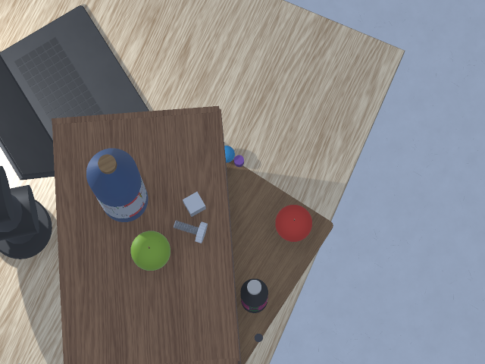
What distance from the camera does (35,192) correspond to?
3.073 meters

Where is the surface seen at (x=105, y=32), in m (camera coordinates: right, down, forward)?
(-0.322, -0.350, 3.150)

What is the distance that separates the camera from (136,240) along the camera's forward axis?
2.444 m

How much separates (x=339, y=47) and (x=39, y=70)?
705mm

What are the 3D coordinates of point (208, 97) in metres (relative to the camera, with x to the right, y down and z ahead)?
(-0.078, -0.197, 3.116)

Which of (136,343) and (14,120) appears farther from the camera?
(14,120)

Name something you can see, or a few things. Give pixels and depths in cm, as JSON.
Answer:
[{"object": "bottle", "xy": [117, 184], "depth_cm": 225.5}]

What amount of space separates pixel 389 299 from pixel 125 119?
4.571 ft

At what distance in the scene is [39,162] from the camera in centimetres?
297.4

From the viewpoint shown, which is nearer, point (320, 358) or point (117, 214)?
point (117, 214)

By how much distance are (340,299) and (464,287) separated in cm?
34.7

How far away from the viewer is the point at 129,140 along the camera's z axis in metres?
2.539

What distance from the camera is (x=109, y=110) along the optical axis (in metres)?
3.099

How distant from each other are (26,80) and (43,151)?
0.200m

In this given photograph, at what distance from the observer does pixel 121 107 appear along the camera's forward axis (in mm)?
3100

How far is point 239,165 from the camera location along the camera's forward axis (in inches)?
120.75

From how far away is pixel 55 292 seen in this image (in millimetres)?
3026

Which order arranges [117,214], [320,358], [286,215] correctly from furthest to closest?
[320,358] > [286,215] > [117,214]
